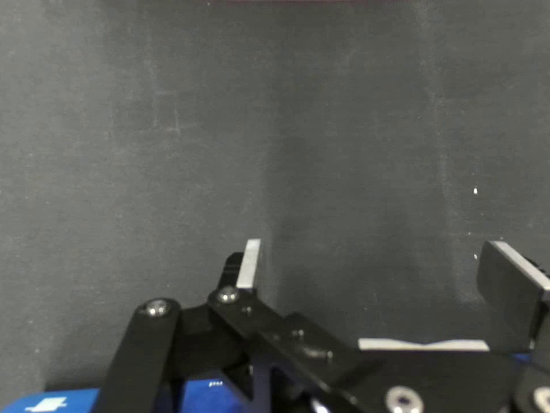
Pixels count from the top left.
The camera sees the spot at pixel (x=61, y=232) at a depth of 7.2in.
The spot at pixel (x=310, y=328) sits 3.7in from the camera.
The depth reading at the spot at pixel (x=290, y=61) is 7.6in.
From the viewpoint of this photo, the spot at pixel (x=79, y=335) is 7.1in away.
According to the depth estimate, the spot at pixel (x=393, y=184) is 7.5in from the camera.
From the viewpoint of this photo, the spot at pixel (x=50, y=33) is 7.4in away.
